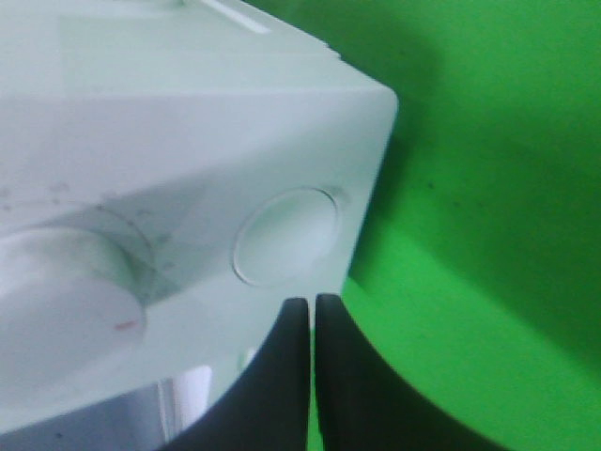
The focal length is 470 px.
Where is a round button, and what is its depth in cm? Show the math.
Pixel: (291, 232)
Edges: (240, 277), (330, 198)
Size in pixels = sqrt((330 - 240)^2 + (277 - 198)^2) = 120 px
Actual size ≈ 3.4 cm
Depth = focal length * actual size / size in pixels = 470 * 3.4 / 120 = 13.3 cm
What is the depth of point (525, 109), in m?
0.12
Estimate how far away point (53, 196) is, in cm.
9.3
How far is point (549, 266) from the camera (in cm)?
11.7
